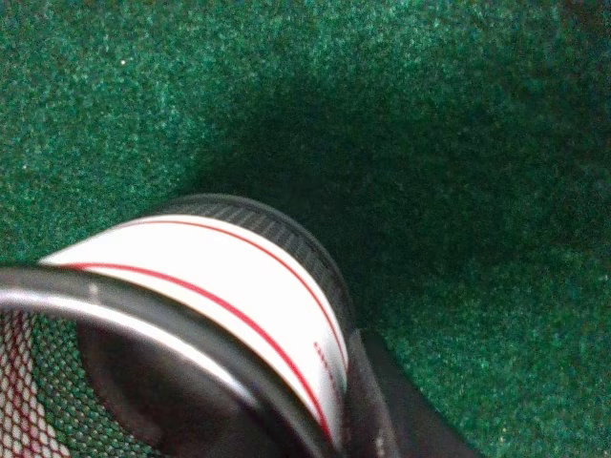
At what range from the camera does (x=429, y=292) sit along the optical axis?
0.184 m

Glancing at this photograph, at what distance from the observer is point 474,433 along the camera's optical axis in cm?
18.1

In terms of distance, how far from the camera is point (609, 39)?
0.181m

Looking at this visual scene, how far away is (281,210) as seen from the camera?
190 mm

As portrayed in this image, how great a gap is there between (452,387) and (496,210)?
0.188 feet

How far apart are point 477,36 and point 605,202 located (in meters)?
0.065

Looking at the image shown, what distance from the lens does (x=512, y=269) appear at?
0.598ft

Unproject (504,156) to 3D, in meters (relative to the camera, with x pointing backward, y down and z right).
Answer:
(-0.183, -0.022, 0.063)

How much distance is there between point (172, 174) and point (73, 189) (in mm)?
35

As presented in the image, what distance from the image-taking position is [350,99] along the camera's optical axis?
18.9 centimetres

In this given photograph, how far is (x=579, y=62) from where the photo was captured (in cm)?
18.2

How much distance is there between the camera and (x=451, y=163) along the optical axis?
0.607 feet

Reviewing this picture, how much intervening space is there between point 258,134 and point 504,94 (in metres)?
0.079

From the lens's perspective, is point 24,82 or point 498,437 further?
point 24,82

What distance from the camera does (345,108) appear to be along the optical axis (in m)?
0.189

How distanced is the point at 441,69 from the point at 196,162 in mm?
85

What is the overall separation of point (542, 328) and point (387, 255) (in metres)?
0.052

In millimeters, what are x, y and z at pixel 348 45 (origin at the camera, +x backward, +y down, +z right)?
(-190, -59, 14)

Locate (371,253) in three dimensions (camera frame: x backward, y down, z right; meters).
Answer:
(-0.186, 0.009, 0.022)
